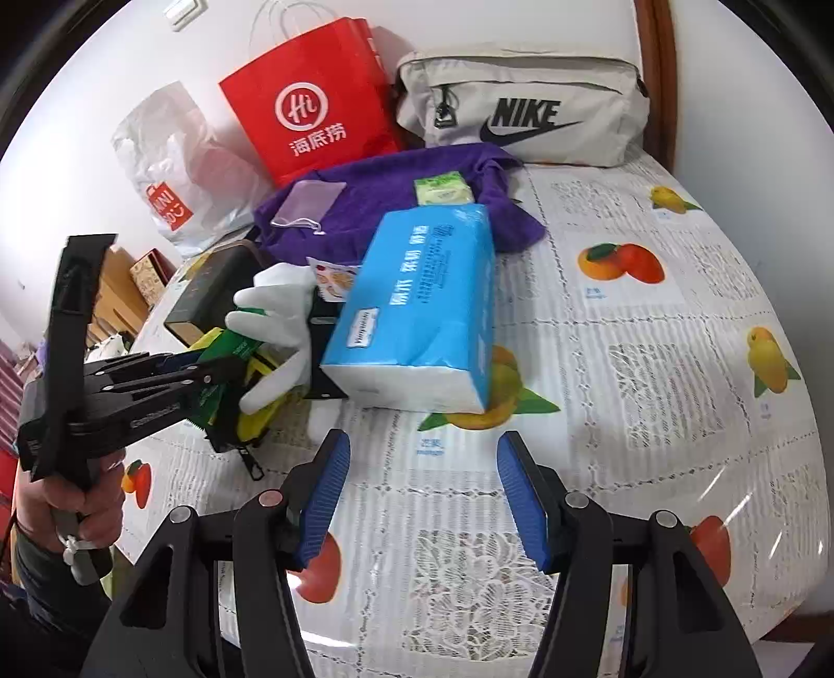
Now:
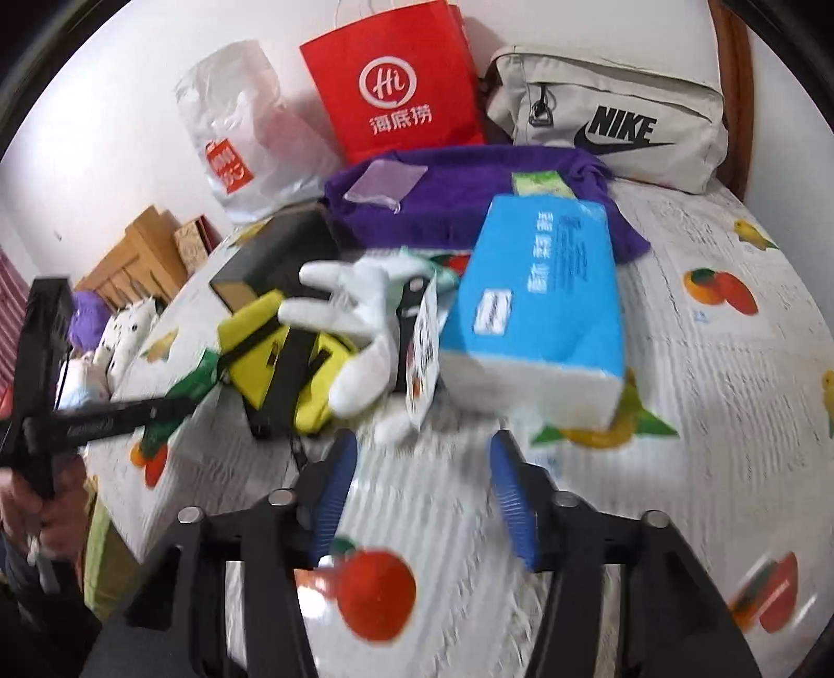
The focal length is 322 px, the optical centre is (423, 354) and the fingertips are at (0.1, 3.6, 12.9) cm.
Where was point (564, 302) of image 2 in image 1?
[420, 310]
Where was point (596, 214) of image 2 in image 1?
[472, 217]
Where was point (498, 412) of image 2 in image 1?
[391, 406]
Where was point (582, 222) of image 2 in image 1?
[454, 229]
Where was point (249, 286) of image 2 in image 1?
[195, 325]
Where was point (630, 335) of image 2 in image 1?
[515, 322]
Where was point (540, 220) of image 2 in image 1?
[414, 235]
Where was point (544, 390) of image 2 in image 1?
[410, 385]
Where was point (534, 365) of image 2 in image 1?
[392, 367]
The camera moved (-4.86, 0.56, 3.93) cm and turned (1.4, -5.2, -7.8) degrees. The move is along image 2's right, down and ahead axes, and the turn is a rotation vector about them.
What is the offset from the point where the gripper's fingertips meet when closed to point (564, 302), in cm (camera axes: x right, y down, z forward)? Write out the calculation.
In image 1: (420, 310)
Lens distortion: too large to triangulate
Estimated depth ≈ 13.9 cm
Right of the camera ≈ 6.6 cm
Down from the camera ≈ -2.4 cm
Offset = (right, down, depth) - fingertips = (6.6, -2.4, 13.9) - (0.1, 3.6, 12.9) = (6.5, -6.0, 1.0) cm
Between the fingers? no
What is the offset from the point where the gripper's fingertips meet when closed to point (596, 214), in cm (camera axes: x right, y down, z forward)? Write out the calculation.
In image 1: (472, 217)
Lens distortion: too large to triangulate
Estimated depth ≈ 18.0 cm
Right of the camera ≈ 11.7 cm
Down from the camera ≈ -9.5 cm
Offset = (right, down, depth) - fingertips = (11.7, -9.5, 18.0) - (0.1, 3.6, 12.9) = (11.6, -13.1, 5.1) cm
Between the fingers? no
